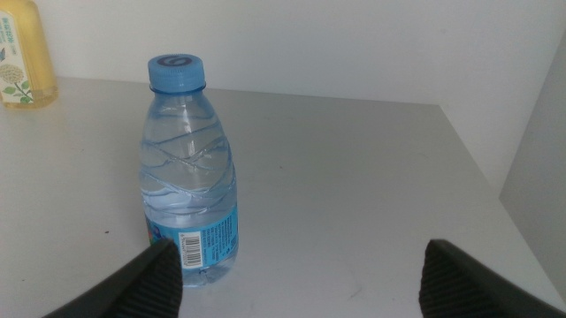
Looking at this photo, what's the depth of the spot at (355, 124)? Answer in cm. Looks like 57.3 centimetres.
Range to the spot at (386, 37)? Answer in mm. Looks like 590 millimetres.
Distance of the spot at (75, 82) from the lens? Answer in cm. About 65.3 centimetres.
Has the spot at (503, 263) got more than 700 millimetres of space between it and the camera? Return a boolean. False
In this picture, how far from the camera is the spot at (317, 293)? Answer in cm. Estimated at 30.0 centimetres.
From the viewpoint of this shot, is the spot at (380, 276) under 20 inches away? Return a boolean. True
